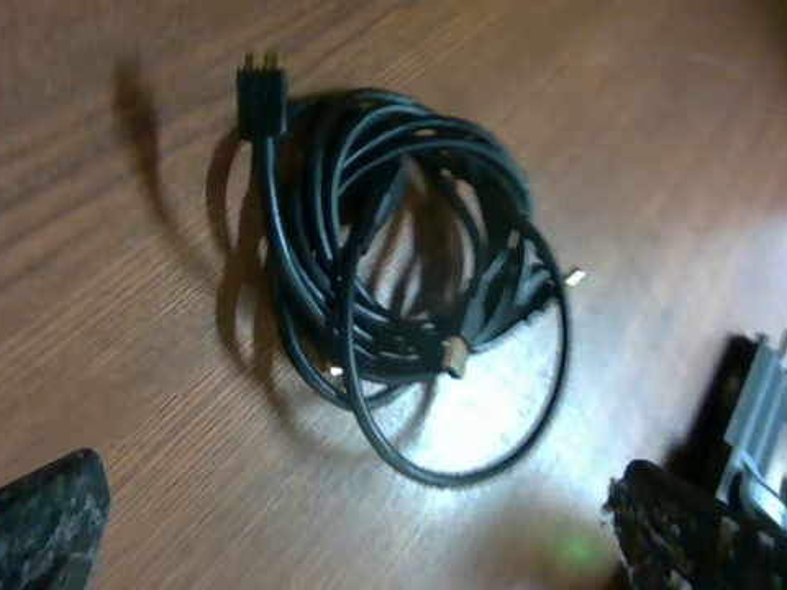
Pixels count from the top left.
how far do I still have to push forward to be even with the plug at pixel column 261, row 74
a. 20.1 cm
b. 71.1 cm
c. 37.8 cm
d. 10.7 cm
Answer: d
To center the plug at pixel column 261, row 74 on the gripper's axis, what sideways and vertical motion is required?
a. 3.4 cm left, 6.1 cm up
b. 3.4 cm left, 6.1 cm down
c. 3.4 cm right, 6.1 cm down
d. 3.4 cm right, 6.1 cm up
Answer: a
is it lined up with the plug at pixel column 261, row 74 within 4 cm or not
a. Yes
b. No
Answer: b
